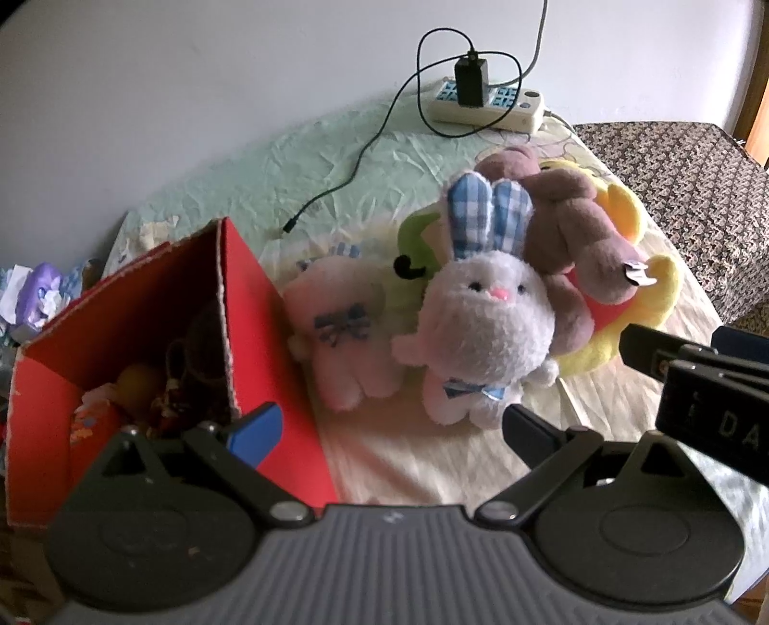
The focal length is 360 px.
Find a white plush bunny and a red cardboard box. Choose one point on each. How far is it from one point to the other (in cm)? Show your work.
White plush bunny: at (481, 339), depth: about 16.3 cm
Red cardboard box: at (124, 322), depth: about 24.5 cm
Difference across the image: about 27.6 cm
Depth difference = 24.5 - 16.3 = 8.2 cm
Total distance = sqrt(difference across the image^2 + depth difference^2) = sqrt(27.6^2 + 8.2^2) = 28.8 cm
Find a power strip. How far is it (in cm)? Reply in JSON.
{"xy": [527, 116], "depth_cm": 38.9}
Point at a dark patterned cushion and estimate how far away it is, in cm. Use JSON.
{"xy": [679, 187], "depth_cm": 48.7}
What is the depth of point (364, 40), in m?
0.41
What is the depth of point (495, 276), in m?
0.17
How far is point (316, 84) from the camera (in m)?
0.46
